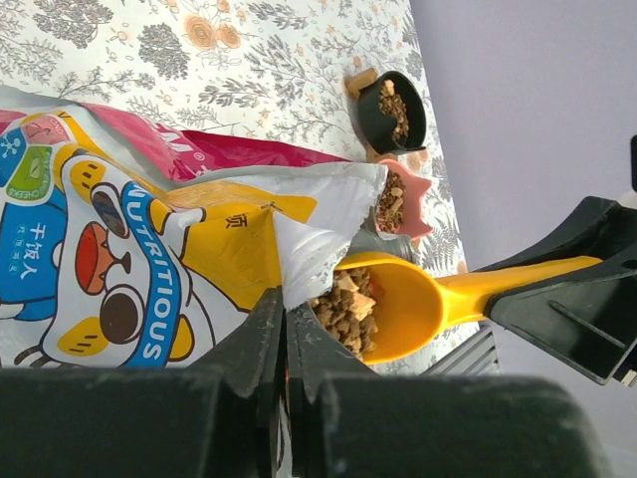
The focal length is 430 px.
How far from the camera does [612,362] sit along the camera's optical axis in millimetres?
237

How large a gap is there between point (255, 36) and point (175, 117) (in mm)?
177

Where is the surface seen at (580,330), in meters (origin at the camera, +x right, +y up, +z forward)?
(0.142, -0.050, 0.240)

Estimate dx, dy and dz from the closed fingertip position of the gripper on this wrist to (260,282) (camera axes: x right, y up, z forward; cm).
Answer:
(-0.8, 0.6, -0.3)

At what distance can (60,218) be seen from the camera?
0.604 feet

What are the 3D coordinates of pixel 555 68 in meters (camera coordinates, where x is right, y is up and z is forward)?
(0.392, 0.283, 0.734)

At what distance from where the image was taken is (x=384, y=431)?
0.03 m

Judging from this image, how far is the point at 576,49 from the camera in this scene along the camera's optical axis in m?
0.71

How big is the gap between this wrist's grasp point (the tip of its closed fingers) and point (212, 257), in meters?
0.03

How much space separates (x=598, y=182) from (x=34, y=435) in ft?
2.79

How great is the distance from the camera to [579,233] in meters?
0.27

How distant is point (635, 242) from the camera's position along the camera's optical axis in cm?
26.0

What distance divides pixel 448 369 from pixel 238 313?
0.70 meters

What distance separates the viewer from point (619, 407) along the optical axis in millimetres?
773

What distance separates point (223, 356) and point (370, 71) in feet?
2.06

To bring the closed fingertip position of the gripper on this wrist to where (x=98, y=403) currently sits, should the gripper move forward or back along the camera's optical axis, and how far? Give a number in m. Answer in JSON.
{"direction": "back", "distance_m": 0.117}

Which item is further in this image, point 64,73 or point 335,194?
point 64,73

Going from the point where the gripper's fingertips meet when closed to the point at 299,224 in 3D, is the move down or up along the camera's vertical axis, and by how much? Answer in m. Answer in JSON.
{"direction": "up", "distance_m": 0.025}

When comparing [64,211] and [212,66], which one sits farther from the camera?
[212,66]

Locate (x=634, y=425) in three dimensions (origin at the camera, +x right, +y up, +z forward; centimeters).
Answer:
(54.2, -32.2, 76.4)

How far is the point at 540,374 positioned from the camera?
33.60 inches

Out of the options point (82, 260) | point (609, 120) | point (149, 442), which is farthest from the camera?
point (609, 120)

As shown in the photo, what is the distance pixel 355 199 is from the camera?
0.497 ft

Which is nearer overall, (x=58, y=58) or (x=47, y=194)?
(x=47, y=194)

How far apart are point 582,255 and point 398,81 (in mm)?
487

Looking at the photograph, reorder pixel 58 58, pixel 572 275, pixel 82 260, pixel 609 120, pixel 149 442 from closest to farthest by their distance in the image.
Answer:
pixel 149 442 → pixel 82 260 → pixel 572 275 → pixel 58 58 → pixel 609 120

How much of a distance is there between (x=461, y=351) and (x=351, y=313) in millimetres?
652
